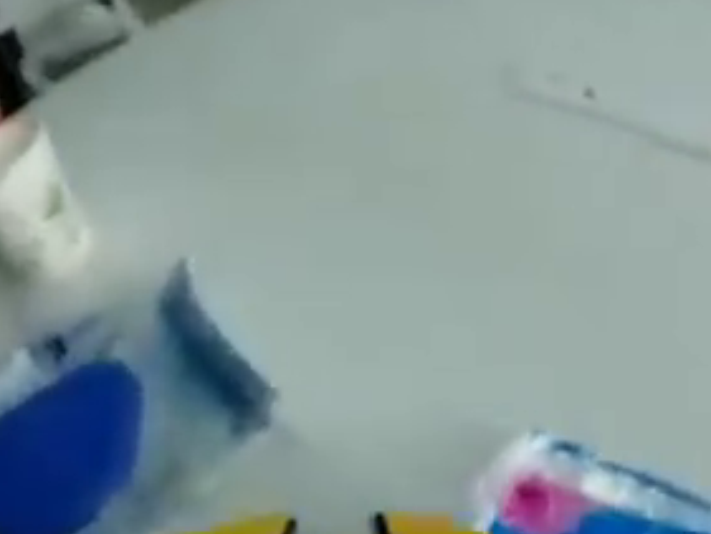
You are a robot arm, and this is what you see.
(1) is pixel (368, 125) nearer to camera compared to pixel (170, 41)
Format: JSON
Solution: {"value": true}
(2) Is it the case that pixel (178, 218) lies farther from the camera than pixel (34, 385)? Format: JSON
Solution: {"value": true}
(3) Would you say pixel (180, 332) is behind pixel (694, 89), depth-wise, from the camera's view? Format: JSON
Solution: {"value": false}
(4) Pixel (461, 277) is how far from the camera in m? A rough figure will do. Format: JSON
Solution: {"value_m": 0.24}
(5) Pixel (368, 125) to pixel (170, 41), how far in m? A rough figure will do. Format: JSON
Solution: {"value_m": 0.32}
